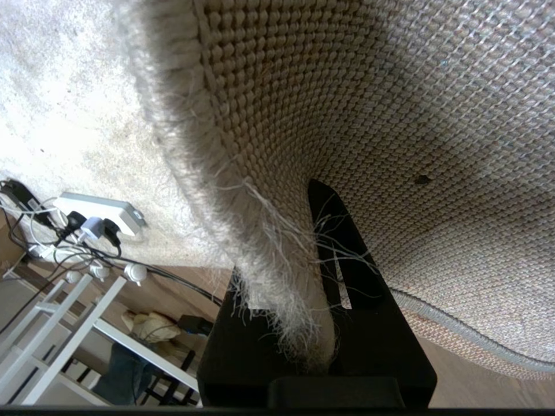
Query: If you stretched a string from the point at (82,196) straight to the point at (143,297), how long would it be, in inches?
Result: 24.9 inches
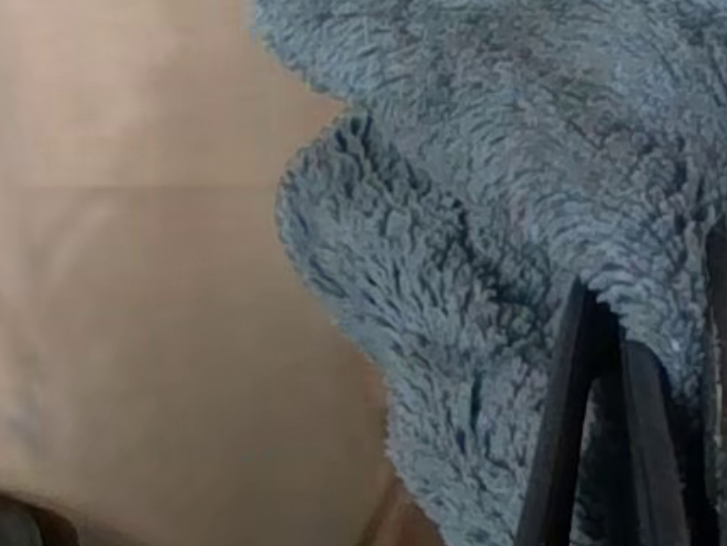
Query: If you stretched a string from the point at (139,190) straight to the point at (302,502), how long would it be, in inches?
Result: 6.7 inches
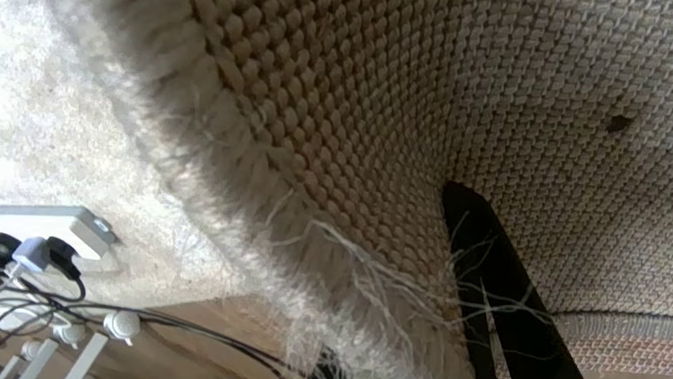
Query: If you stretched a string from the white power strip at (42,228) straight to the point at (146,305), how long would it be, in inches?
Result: 8.6 inches
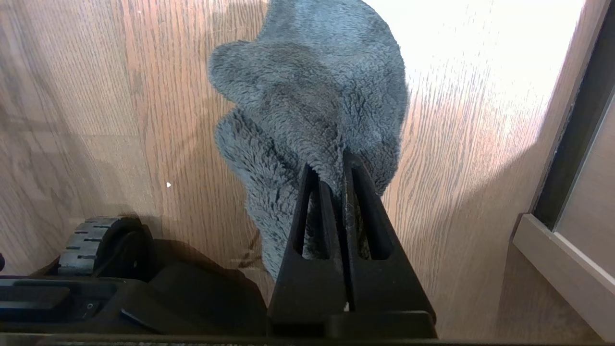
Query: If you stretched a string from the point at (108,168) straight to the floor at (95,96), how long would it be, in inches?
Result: 4.6 inches
